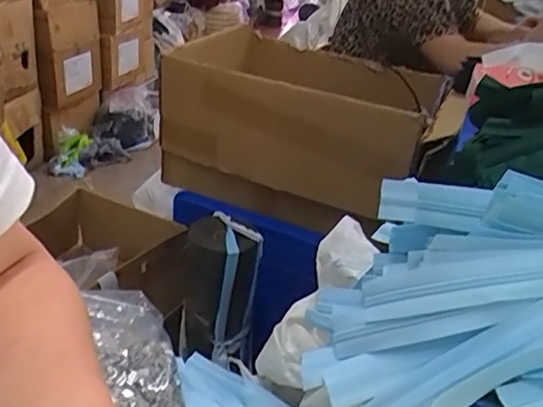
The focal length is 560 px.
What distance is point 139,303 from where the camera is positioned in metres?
0.623

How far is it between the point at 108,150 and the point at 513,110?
175.7cm

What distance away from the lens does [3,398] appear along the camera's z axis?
10.13 inches

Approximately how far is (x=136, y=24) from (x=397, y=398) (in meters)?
2.164

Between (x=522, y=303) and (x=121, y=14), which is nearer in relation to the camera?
(x=522, y=303)

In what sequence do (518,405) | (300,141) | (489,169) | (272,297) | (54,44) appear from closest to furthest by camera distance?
(518,405)
(489,169)
(300,141)
(272,297)
(54,44)

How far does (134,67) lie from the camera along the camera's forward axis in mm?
2291

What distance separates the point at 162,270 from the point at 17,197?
0.782 m

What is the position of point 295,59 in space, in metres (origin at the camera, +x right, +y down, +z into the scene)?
(0.056, -0.340, 1.315)

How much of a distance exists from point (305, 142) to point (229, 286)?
0.294 meters

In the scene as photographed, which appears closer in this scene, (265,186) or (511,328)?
(511,328)

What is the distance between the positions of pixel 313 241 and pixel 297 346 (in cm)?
46.6

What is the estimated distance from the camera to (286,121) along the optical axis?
1011 mm

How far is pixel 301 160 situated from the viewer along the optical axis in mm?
1024

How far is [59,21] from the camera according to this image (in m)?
1.901

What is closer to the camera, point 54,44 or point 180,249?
point 180,249

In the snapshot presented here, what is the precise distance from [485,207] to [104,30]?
1.944 m

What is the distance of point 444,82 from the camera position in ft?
3.757

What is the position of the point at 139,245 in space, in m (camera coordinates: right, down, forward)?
(-0.282, 0.089, 1.200)

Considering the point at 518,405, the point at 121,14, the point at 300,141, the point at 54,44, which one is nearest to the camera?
the point at 518,405

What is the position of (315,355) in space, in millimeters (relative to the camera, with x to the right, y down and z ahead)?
(34, 118, 433)

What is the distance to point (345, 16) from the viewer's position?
1.399 meters

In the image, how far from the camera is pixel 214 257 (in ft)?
3.257
